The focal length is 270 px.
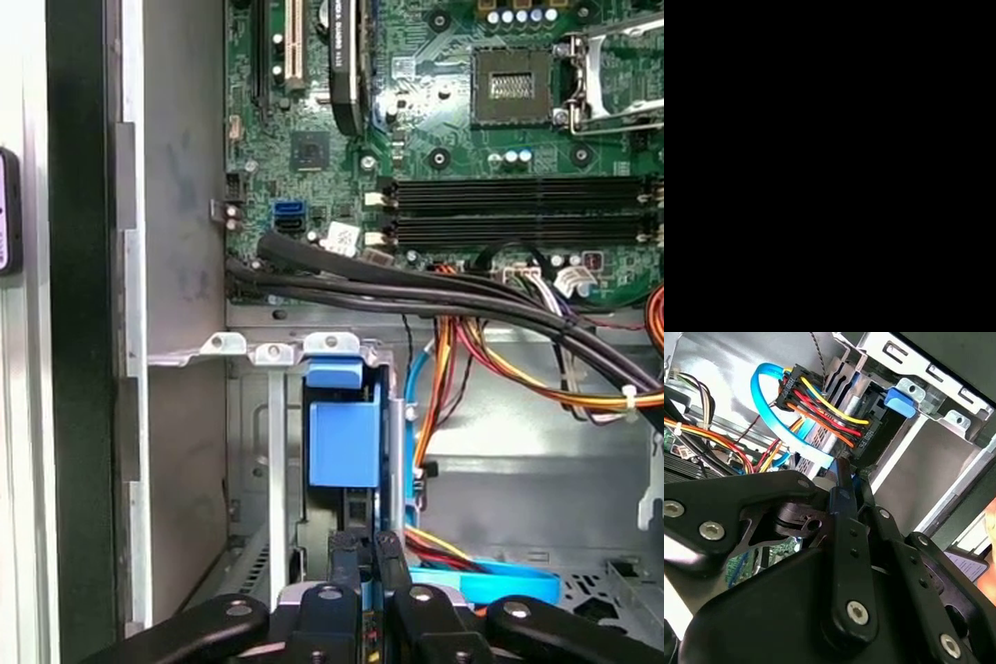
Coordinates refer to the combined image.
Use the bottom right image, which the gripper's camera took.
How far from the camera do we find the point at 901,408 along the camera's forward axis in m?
0.145

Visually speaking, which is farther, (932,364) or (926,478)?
(926,478)

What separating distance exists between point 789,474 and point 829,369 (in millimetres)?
187

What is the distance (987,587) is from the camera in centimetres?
48.0

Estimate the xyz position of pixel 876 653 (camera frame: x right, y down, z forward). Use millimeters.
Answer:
(11, 36, 64)

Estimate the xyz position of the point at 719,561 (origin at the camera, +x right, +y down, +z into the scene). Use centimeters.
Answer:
(-2.8, 1.6, 6.8)

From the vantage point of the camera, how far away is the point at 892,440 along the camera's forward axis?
0.165m

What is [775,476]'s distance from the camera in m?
0.106

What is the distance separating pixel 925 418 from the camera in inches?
6.19

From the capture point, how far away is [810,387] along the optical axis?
0.471 ft

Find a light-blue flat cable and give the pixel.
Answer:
[760,402]

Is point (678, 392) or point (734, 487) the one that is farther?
point (678, 392)

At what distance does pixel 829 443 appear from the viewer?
166mm

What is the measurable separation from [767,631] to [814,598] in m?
0.016

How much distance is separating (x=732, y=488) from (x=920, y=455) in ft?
0.651

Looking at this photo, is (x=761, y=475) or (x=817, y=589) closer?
(x=817, y=589)

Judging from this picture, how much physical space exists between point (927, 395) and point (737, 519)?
0.125m

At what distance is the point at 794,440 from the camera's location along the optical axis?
154 mm
